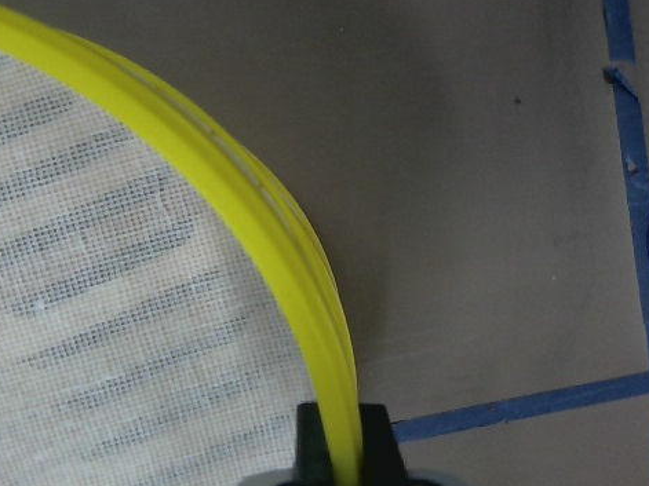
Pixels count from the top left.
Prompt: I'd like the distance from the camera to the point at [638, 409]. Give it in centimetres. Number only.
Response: 28.3

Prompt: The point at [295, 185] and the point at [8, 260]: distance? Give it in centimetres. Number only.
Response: 12.4

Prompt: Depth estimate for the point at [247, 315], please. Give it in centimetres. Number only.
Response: 15.8

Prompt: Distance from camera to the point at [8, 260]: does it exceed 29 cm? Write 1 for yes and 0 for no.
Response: 0

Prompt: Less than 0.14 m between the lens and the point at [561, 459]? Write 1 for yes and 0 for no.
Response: 0

